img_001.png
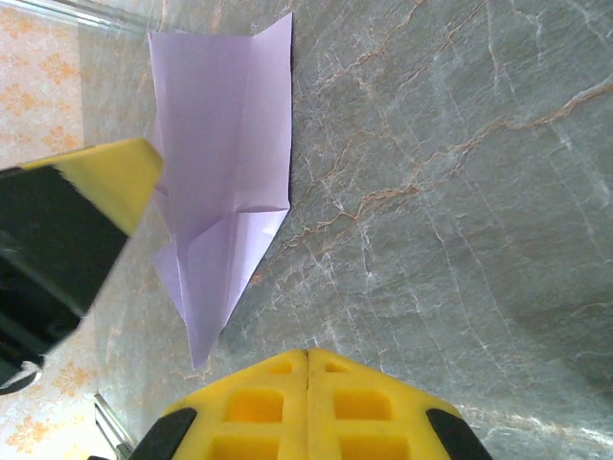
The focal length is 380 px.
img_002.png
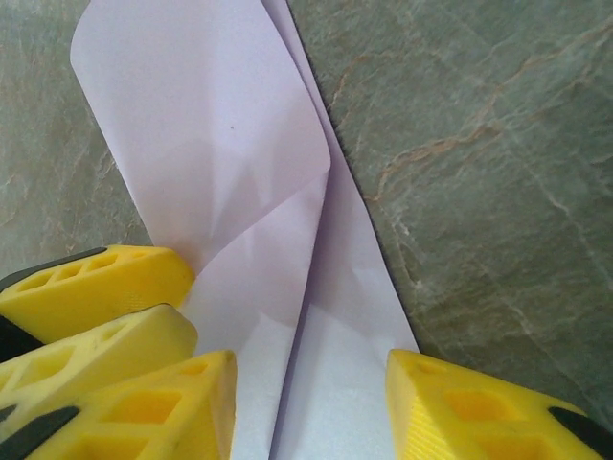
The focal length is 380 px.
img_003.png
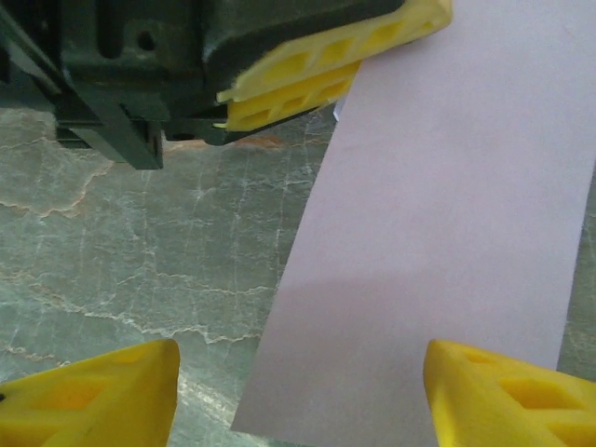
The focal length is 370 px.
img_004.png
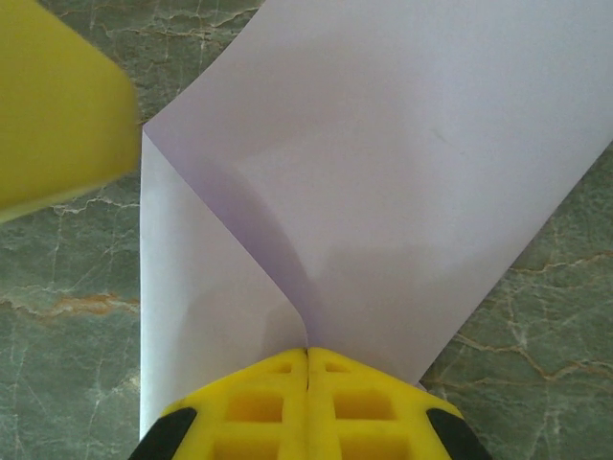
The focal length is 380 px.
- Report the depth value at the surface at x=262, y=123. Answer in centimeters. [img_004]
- About 10.7 centimetres.
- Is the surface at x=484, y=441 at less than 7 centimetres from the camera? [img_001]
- No
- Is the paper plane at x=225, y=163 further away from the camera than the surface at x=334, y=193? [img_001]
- Yes
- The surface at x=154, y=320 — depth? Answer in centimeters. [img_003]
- I'd say 15.1 centimetres.
